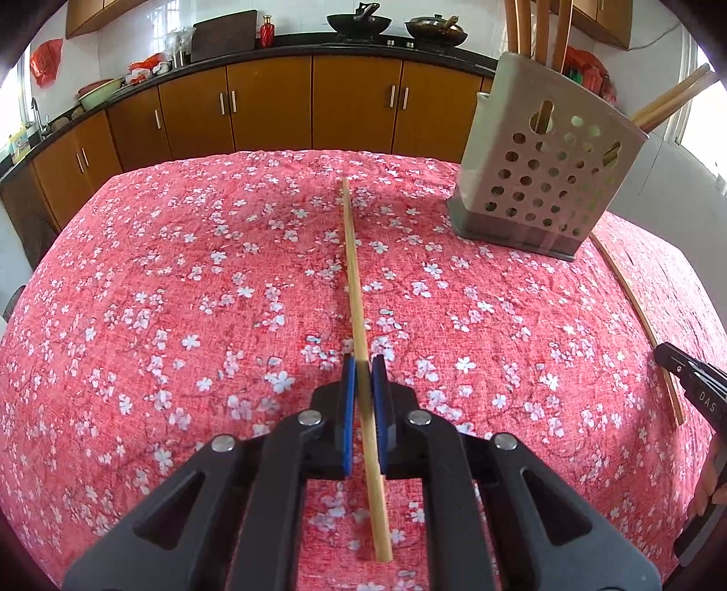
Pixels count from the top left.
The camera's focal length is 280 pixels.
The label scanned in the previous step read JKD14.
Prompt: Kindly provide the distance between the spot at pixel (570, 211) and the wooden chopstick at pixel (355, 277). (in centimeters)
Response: Approx. 17.9cm.

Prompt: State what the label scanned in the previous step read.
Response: The label read JKD14.

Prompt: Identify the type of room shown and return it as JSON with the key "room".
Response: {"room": "kitchen"}

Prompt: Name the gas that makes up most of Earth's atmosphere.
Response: Nitrogen

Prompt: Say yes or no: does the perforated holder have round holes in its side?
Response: Yes, the holder has round holes in its side.

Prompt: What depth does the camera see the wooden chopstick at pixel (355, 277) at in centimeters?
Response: Approx. 15.8cm.

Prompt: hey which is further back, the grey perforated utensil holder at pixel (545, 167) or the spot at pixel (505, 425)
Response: The grey perforated utensil holder at pixel (545, 167).

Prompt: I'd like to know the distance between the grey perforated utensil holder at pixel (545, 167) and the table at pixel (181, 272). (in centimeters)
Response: Approx. 25.8cm.

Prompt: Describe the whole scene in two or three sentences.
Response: A black gripper is positioned around a thin wooden stick lying on a surface with a red floral covering. A perforated holder containing more sticks stands nearby, and another gripper is visible at the right edge. Behind them is a kitchen with brown cabinets, a dark counter and two pans.

